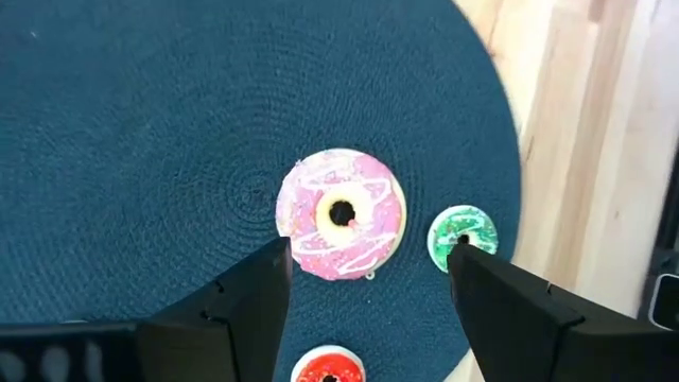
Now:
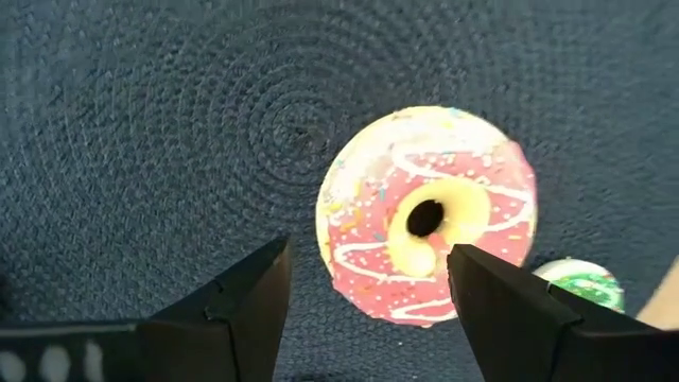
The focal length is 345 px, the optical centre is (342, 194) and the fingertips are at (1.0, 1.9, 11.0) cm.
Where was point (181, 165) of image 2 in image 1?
[198, 233]
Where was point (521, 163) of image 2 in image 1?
[372, 163]
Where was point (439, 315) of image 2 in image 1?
[366, 264]
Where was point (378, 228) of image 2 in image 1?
[310, 225]
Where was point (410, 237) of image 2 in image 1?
[333, 225]
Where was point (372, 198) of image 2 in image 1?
[300, 210]
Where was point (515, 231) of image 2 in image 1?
[387, 200]
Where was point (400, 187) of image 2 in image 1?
[312, 199]
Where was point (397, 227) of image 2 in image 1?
[321, 221]
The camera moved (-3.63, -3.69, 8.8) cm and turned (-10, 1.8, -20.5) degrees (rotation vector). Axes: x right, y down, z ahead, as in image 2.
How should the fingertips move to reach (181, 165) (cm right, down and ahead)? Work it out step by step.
Same point in image 1: (198, 233)
Lens distortion: small
With the camera's turn undone = (198, 233) rotated by (10, -1.8, 20.5) degrees = (190, 118)
Disparity in y = 118 - 165 = -47 px
Pixels from centre = 118 - 194 = -76 px
Depth = (focal length × move down - pixels from centre × move ahead) / disparity = (345 × (-3.69) - (-76) × 8.8) / (-47) = (-1273.05 - (-668.8)) / (-47) = -604.25 / (-47) = 12.9 cm
Right of the camera = (x - centre x) × depth / focal length = (181 - 342) × 12.9 / 345 = -6.0 cm
Down from the camera = (y - centre y) × depth / focal length = (165 - 194) × 12.9 / 345 = -1.1 cm
From the fingertips = (right, down, depth) - fingertips = (-6.0, -1.1, 12.9) - (1.0, 1.9, 11.0) = (-7.0, -3.0, 1.9) cm
Is that point where the fingertips would close? no
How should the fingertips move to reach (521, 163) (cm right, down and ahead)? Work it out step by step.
Same point in image 1: (372, 163)
Lens distortion: small
With the camera's turn undone = (372, 163) rotated by (10, -1.8, 20.5) degrees = (382, 113)
Disparity in x = 382 - 521 = -139 px
Pixels from centre = 382 - 342 = 40 px
Depth = (focal length × move right - pixels from centre × move ahead) / disparity = (345 × (-3.63) - 40 × 8.8) / (-139) = (-1252.35 - 352) / (-139) = -1604.35 / (-139) = 11.5 cm
Right of the camera = (x - centre x) × depth / focal length = (521 - 342) × 11.5 / 345 = 6.0 cm
Down from the camera = (y - centre y) × depth / focal length = (163 - 194) × 11.5 / 345 = -1.0 cm
From the fingertips = (right, down, depth) - fingertips = (6.0, -1.0, 11.5) - (1.0, 1.9, 11.0) = (5.0, -2.9, 0.5) cm
Is that point where the fingertips would close? no
